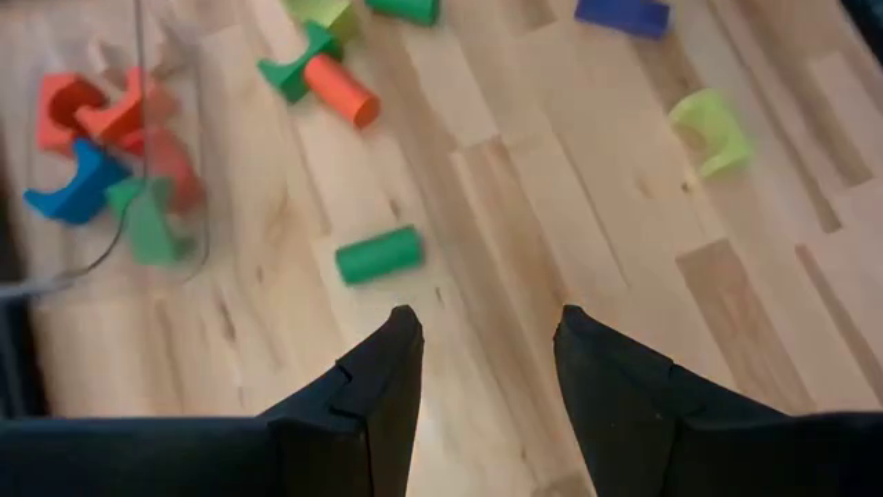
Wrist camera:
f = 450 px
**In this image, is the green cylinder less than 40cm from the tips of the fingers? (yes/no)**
Yes.

